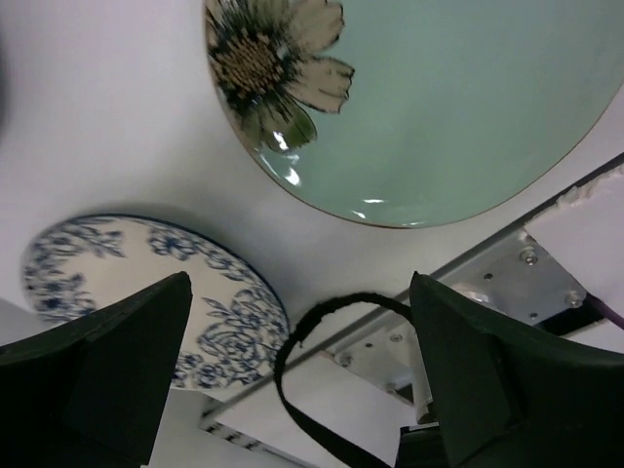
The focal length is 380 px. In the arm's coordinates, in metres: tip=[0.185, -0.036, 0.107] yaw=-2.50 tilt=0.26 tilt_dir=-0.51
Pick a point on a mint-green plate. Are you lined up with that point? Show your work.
Mint-green plate: pixel (449, 101)
Going straight down, the gripper lands at: (321, 164)
Offset right in the image ≈ 0.070 m
Offset up in the image ≈ 0.038 m
Image right, in the arm's axes = (cos(yaw), sin(yaw)) = (cos(-2.50), sin(-2.50)) = (-0.801, -0.598)
Image up, in the arm's axes = (-sin(yaw), cos(yaw)) = (0.598, -0.801)
Move = offset right × image right + offset up × image up = 0.070 × (-0.801, -0.598) + 0.038 × (0.598, -0.801) = (-0.033, -0.072) m
Goal = tip + move = (0.185, -0.036) + (-0.033, -0.072) = (0.152, -0.108) m
Distance to move = √((-0.033)² + (-0.072)²) = 0.079 m
Lined up (within 0.02 m)? 0.079 ≥ 0.02, so no
